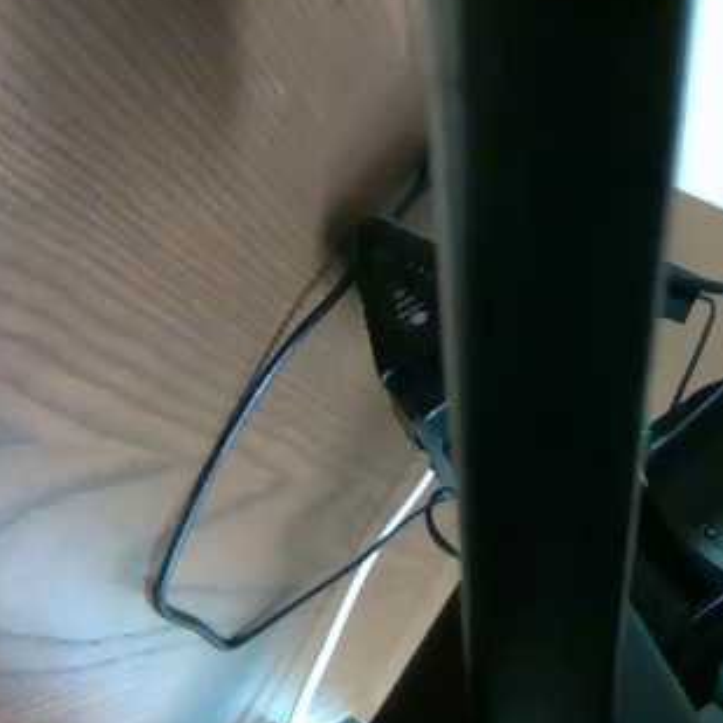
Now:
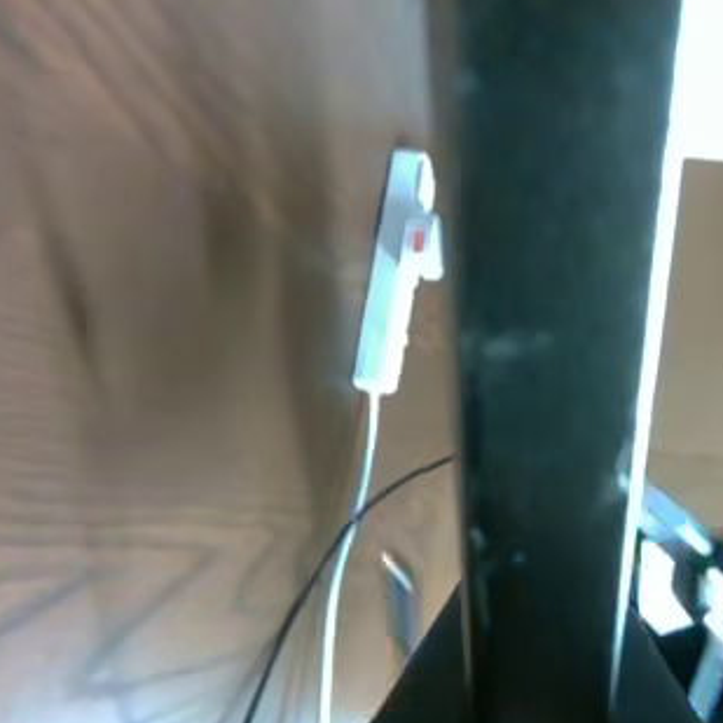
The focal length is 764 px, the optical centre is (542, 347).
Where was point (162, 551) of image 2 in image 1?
[249, 461]
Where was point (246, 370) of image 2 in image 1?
hidden
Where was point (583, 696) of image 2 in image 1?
on the gripper
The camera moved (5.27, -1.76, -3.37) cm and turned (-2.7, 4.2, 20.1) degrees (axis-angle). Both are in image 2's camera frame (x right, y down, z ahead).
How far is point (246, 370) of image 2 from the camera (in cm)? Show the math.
Match in image 1: hidden, so can't triangulate
Depth: about 43.9 cm
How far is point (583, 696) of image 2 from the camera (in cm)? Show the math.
Match in image 1: it moves with the camera, so can't triangulate
Depth: about 6.5 cm
